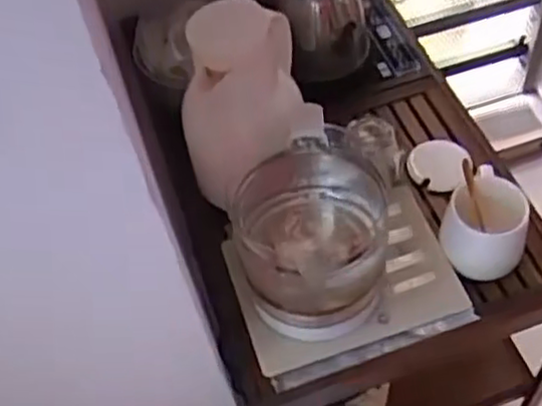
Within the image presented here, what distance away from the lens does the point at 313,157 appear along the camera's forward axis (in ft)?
2.419

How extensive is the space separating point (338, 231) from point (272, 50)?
20.4 centimetres

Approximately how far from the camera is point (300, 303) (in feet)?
2.442

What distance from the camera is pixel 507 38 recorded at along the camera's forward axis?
1681 millimetres

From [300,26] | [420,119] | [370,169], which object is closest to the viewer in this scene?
[370,169]

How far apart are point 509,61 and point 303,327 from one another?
1245 mm

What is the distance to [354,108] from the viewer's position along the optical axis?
3.281 ft

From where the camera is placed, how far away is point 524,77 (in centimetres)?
178.2

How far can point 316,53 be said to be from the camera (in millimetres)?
965

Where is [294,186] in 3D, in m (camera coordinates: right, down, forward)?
(0.026, -0.017, 0.765)

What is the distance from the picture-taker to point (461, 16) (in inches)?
62.15

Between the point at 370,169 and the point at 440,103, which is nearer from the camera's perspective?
the point at 370,169

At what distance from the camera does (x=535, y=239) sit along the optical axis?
0.780 m

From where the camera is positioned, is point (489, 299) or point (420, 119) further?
point (420, 119)

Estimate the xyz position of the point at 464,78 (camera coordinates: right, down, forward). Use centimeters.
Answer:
(47.2, -30.3, 173.7)

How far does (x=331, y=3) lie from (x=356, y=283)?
395 millimetres

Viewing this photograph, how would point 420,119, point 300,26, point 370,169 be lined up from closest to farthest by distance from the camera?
point 370,169
point 300,26
point 420,119

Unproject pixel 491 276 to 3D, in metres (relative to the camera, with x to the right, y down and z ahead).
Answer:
(0.248, 0.082, 0.788)

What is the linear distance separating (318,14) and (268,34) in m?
0.184

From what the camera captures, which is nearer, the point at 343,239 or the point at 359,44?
the point at 343,239

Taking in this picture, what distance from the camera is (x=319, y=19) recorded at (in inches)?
36.55

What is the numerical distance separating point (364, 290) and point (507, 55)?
119.8 centimetres

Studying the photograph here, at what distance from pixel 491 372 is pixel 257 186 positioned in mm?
494
